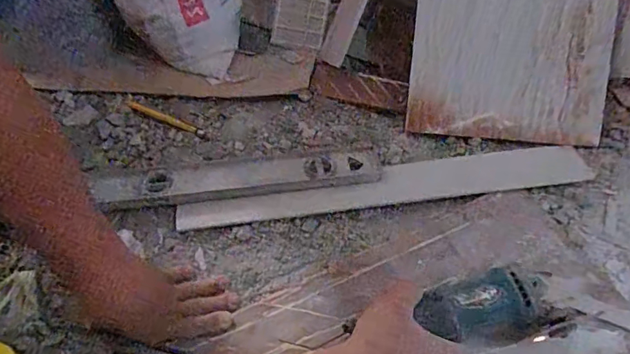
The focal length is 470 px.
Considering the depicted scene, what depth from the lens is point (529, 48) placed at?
0.77 metres

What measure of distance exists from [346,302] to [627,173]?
1.621 ft

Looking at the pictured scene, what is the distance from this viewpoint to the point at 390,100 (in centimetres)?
78.4

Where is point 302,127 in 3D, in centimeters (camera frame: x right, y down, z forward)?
(-2.0, -7.7, 74.4)

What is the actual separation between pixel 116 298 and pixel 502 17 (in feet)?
2.31

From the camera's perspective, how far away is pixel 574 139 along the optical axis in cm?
74.2

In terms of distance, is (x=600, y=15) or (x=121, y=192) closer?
(x=121, y=192)

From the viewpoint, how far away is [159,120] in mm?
731

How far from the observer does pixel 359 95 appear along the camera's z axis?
31.01 inches

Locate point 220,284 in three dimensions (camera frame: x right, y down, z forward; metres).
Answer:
(-0.115, 0.131, 0.580)

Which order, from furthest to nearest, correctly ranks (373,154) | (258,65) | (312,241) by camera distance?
(258,65) > (373,154) > (312,241)

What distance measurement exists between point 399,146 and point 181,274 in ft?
1.23

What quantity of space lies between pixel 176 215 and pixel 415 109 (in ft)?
1.35

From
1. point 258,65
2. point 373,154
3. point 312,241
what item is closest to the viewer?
point 312,241

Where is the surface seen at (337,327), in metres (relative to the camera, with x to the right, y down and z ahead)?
(0.025, 0.172, 0.542)

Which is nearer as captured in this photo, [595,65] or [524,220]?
[524,220]

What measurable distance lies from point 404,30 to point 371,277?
1.473 feet

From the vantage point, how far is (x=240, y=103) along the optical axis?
30.12 inches

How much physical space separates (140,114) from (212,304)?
33.7 cm

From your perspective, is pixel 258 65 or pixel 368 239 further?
pixel 258 65

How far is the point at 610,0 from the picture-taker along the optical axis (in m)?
0.73

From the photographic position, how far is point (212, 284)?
0.58m

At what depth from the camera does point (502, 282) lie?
495mm
